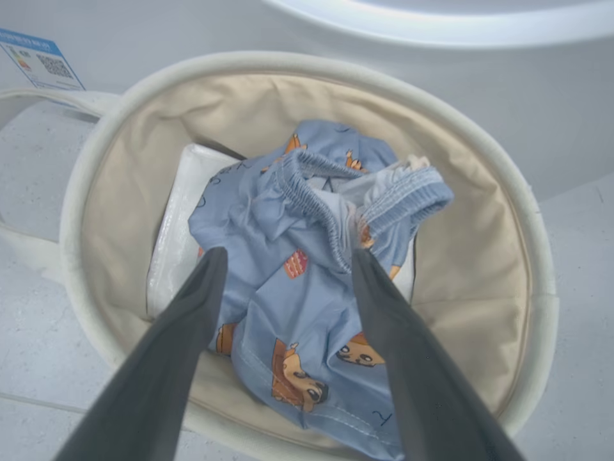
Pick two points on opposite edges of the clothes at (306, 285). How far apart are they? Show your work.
True size ≈ 20.4 cm
Edges: (282, 415), (337, 122)
Apparent size = √((337 − 282)² + (415 − 122)²) = 298 px
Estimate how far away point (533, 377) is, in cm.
18.6
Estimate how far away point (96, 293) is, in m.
0.177
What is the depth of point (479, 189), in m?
0.250
